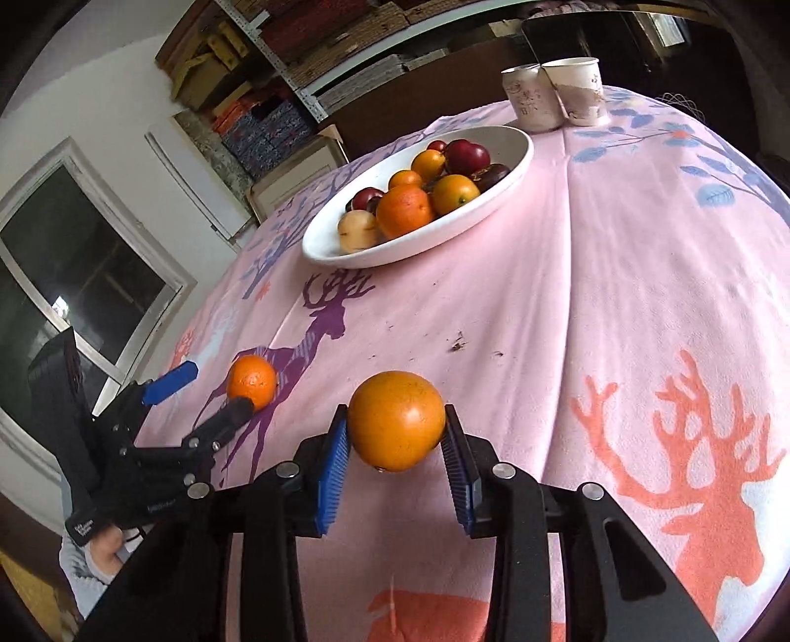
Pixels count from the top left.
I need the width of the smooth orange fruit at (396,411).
About 0.036 metres.
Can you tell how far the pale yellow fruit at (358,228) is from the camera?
About 0.244 metres.
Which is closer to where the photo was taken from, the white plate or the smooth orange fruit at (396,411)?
The smooth orange fruit.
